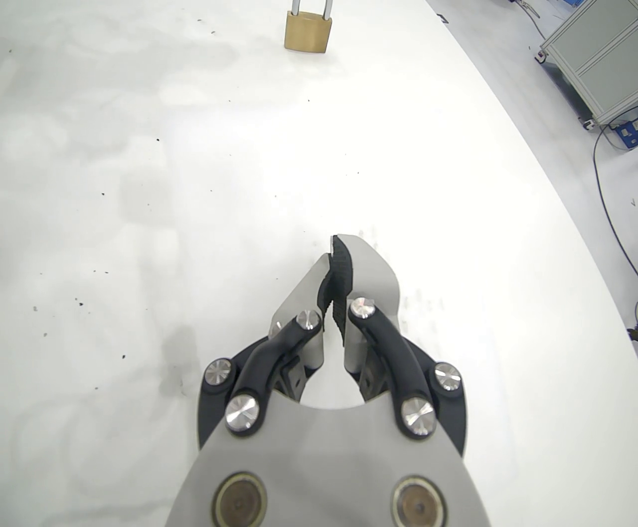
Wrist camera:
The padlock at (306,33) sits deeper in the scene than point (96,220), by 7.9 cm.
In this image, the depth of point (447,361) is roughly 17.3 cm.
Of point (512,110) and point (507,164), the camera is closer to point (507,164).
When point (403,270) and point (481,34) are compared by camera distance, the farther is point (481,34).
